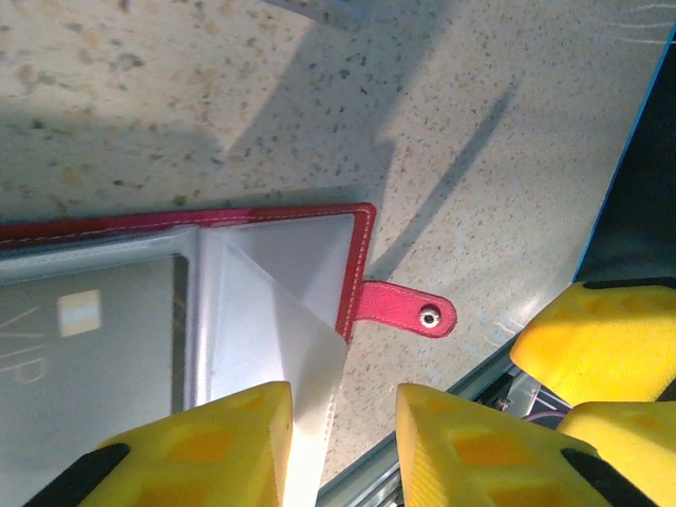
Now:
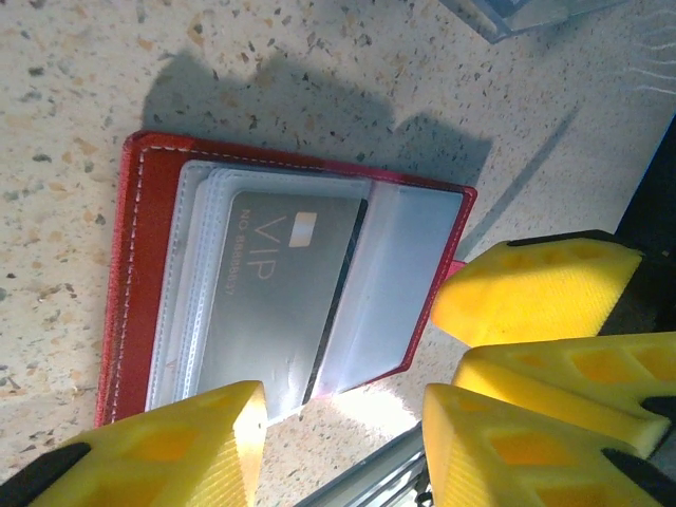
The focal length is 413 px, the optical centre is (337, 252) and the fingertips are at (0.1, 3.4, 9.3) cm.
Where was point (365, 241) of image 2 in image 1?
[204, 298]
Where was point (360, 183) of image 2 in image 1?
[168, 238]
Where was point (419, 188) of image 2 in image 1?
[278, 222]
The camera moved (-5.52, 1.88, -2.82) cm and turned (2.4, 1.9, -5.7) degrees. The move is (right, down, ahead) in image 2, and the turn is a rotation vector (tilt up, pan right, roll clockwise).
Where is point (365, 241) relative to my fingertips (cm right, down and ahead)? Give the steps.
In image 1: (204, 298)
Lens distortion: small
Corrected for the turn = (204, 298) rotated by (-2.4, -1.9, 5.7) degrees = (183, 302)
Parallax in x = 183 - 365 = -182 px
Pixels from centre = 183 - 337 = -154 px
Depth = (focal length × move right - pixels from centre × move ahead) / parallax = (413 × (-5.52) - (-154) × (-2.82)) / (-182) = (-2279.76 - 434.28) / (-182) = -2714.04 / (-182) = 14.9 cm
Right of the camera = (x - centre x) × depth / focal length = (365 - 337) × 14.9 / 413 = 1.0 cm
Down from the camera = (y - centre y) × depth / focal length = (241 - 252) × 14.9 / 413 = -0.4 cm
Offset = (right, down, depth) - fingertips = (1.0, -0.4, 14.9) - (0.1, 3.4, 9.3) = (0.9, -3.8, 5.6) cm
Between the fingers? no
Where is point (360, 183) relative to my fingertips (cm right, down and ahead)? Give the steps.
In image 1: (168, 238)
Lens distortion: small
Corrected for the turn = (168, 238) rotated by (-2.4, -1.9, 5.7) degrees = (153, 238)
Parallax in x = 153 - 360 = -207 px
Pixels from centre = 153 - 337 = -184 px
Depth = (focal length × move right - pixels from centre × move ahead) / parallax = (413 × (-5.52) - (-184) × (-2.82)) / (-207) = (-2279.76 - 518.88) / (-207) = -2798.64 / (-207) = 13.5 cm
Right of the camera = (x - centre x) × depth / focal length = (360 - 337) × 13.5 / 413 = 0.8 cm
Down from the camera = (y - centre y) × depth / focal length = (183 - 252) × 13.5 / 413 = -2.3 cm
Offset = (right, down, depth) - fingertips = (0.8, -2.3, 13.5) - (0.1, 3.4, 9.3) = (0.7, -5.7, 4.2) cm
Between the fingers? no
